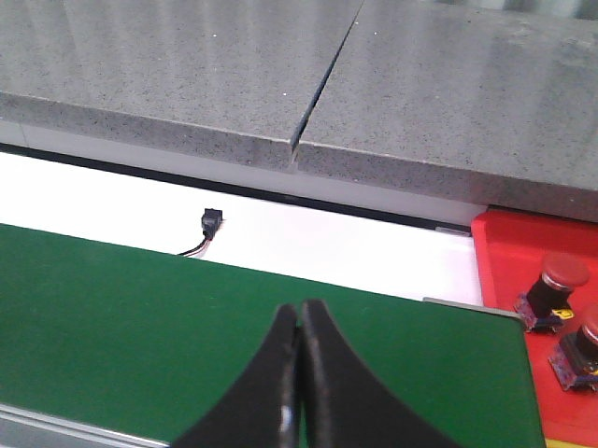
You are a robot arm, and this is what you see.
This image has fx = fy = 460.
Q: When you look at this picture and think about how far things are from the camera, which would you say is nearer, pixel (423, 188) or pixel (264, 365)?
A: Pixel (264, 365)
Q: When you look at this picture and think about how far things are from the camera, which would you say is nearer, pixel (90, 175) or pixel (473, 267)?
A: Pixel (473, 267)
Q: When you look at this picture and think about how far things are from the camera, which would you say is nearer, pixel (429, 106) or pixel (325, 348)?
A: Pixel (325, 348)
Q: depth from camera for pixel (512, 168)
No need to be exact. Spell it out.
A: Forty-eight centimetres
Q: Taking depth into account, what's the distance between pixel (512, 168) and pixel (264, 365)? No need to be exact. Spell it out.
A: Forty-six centimetres
